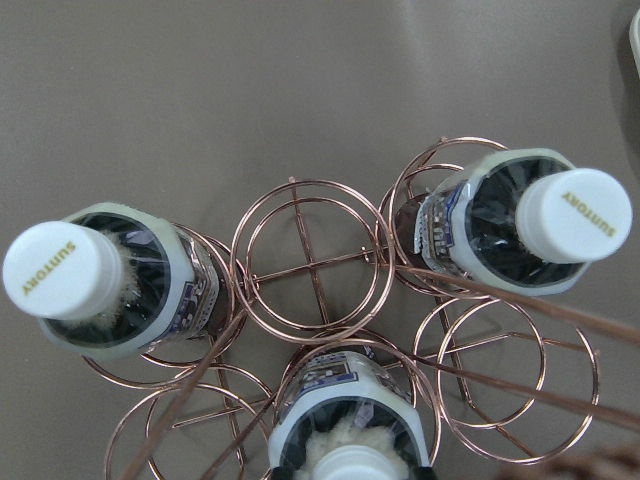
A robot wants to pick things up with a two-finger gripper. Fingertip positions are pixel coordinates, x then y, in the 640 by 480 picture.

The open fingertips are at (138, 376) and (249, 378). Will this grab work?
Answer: No

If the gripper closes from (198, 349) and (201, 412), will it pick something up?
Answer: No

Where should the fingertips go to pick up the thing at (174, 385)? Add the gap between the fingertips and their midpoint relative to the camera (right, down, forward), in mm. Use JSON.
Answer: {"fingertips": [[152, 334], [157, 428]], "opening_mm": 68, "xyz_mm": [-121, 101, 340]}

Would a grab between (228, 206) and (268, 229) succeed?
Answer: Yes

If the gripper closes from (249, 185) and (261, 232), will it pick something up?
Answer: No

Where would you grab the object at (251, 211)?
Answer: [[238, 199], [267, 221]]

